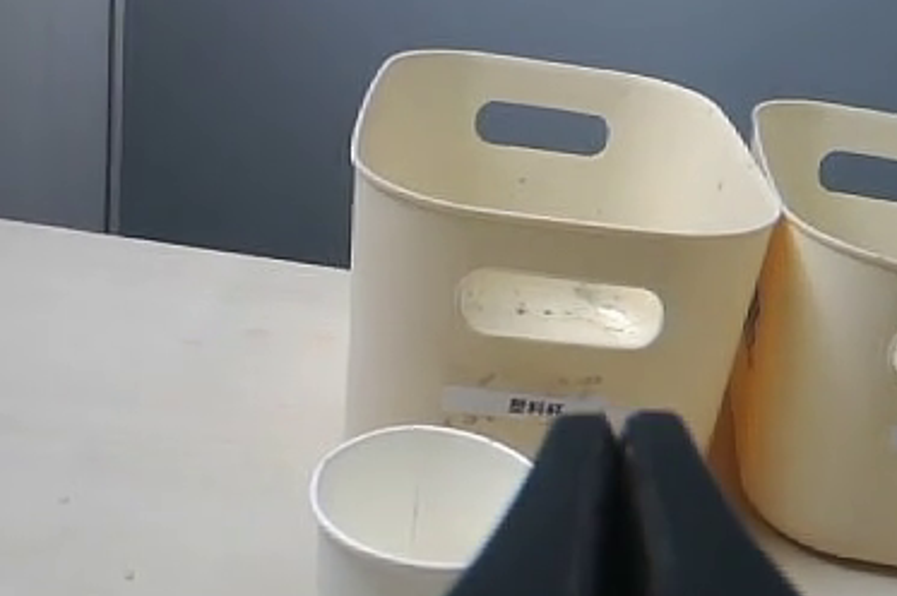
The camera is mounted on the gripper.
What distance lies between the white paper cup and the tips of the gripper?
A: 575mm
B: 274mm
C: 1207mm
D: 130mm
B: 274mm
